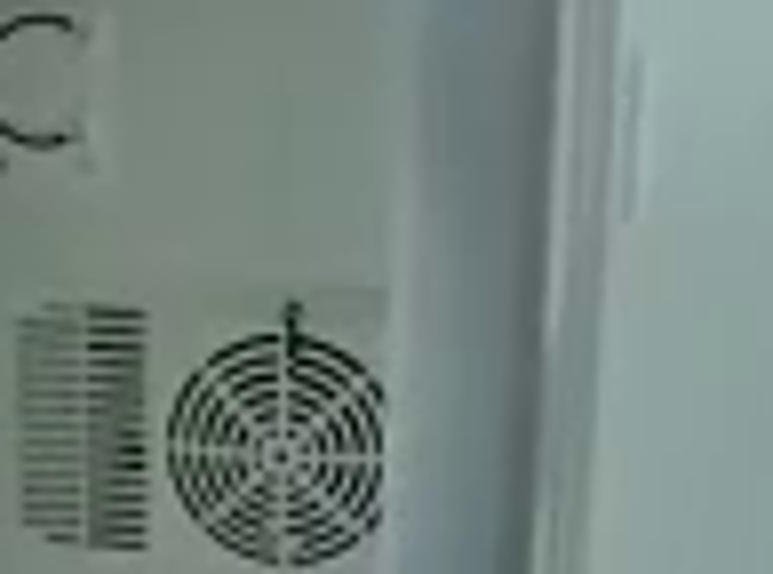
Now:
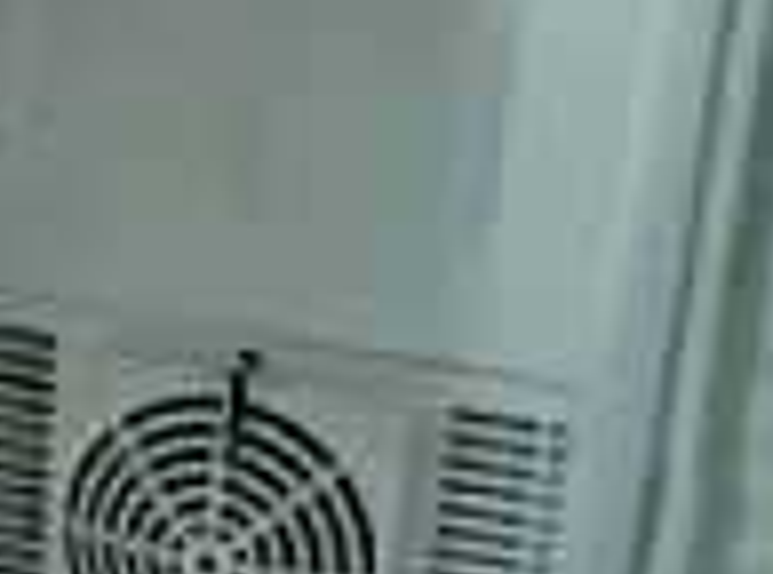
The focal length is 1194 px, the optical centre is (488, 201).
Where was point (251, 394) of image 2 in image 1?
[300, 329]
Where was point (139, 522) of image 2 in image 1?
[227, 433]
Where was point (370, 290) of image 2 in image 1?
[374, 245]
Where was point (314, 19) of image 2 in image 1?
[322, 58]
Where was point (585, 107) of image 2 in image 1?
hidden
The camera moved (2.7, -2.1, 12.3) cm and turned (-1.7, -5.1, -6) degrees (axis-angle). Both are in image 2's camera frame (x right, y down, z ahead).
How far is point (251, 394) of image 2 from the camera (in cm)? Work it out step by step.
Same point in image 1: (300, 329)
Lens distortion: small
Without the rotation = (300, 329) rotated by (1.7, 5.1, 6) degrees = (398, 278)
Parallax in x = 398 - 251 = 147 px
Pixels from centre = 398 - 488 = -90 px
Depth = (focal length · move right - pixels from centre · move ahead) / parallax = (1194 · 2.7 - (-90) · 12.3) / 147 = (3223.8 - (-1107)) / 147 = 4330.8 / 147 = 29.5 cm
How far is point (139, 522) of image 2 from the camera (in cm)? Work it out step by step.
Same point in image 1: (227, 433)
Lens distortion: too large to triangulate
Depth ≈ 29.8 cm
